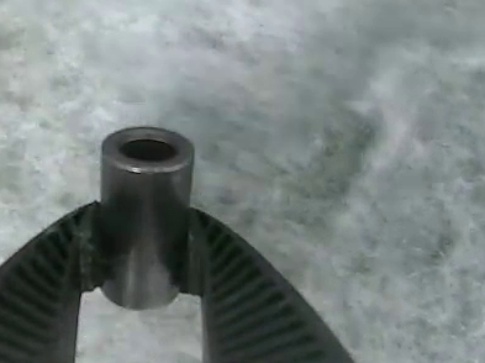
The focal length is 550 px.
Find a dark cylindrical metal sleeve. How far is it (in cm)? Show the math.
Location: (147, 161)
Edges: (141, 309), (148, 128)
Apparent span = √((148 − 141)² + (309 − 128)²) = 181 px
Actual span ≈ 3.9 cm
Distance = focal length × actual span / apparent span = 550 × 3.9 / 181 = 11.9 cm
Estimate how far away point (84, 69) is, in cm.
13.5
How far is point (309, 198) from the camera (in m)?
0.14
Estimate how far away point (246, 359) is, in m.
0.09
